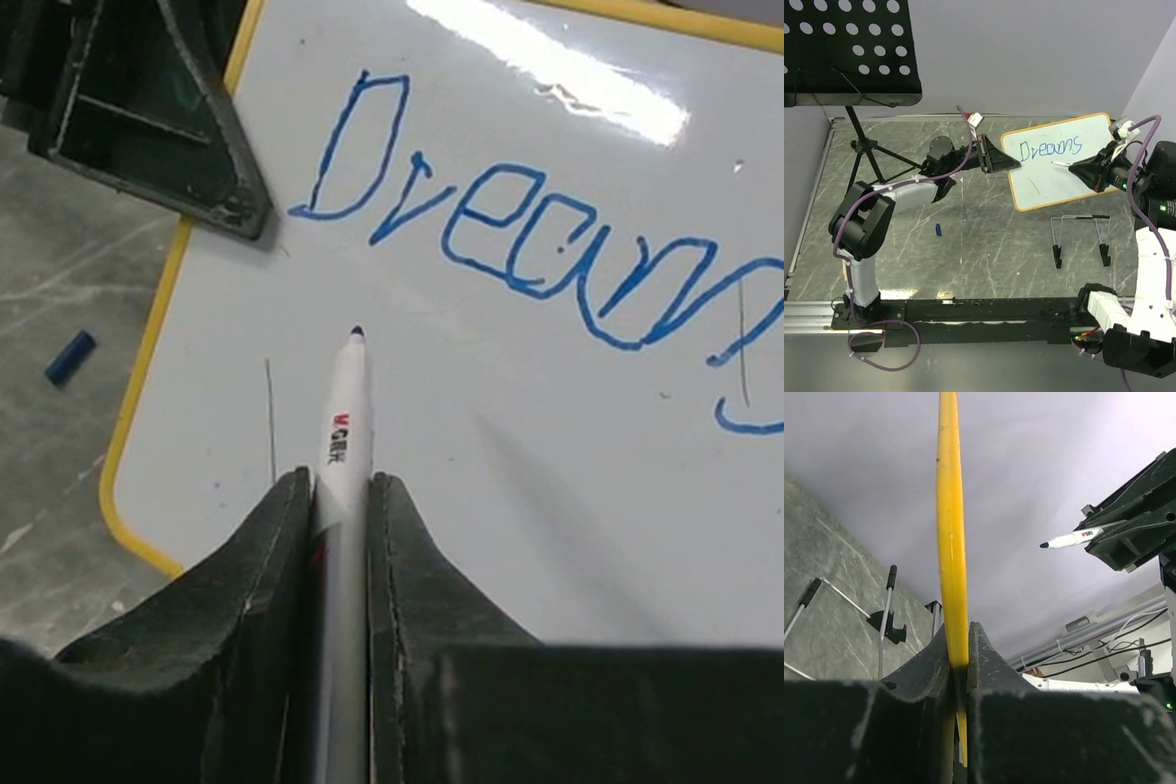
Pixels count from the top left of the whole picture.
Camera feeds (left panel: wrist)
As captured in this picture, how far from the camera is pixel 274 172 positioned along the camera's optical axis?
0.902 feet

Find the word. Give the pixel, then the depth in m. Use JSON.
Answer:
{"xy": [593, 246], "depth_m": 0.234}

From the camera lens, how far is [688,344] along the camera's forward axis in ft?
0.730

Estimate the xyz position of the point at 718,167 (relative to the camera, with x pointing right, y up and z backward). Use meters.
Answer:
(0.085, 0.059, -0.221)

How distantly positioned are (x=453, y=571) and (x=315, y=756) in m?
0.026

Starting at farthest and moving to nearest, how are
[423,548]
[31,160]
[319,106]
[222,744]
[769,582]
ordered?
[31,160] → [319,106] → [769,582] → [423,548] → [222,744]

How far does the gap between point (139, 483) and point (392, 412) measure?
9.8 cm

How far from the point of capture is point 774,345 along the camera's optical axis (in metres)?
0.214

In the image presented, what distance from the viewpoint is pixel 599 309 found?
0.232m

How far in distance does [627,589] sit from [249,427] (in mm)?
127

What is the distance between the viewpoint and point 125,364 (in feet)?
1.888

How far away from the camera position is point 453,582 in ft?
0.323

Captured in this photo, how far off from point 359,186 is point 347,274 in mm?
28

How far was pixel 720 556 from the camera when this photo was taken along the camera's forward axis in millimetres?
217

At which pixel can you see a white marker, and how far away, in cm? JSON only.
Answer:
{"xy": [345, 429], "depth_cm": 15.5}

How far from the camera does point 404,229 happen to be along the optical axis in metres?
0.257

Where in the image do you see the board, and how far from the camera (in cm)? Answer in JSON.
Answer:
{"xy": [636, 504], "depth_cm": 22.6}

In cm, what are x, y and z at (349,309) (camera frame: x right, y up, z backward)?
(-1.3, 2.6, -26.3)

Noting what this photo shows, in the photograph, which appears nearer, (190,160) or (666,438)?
(666,438)
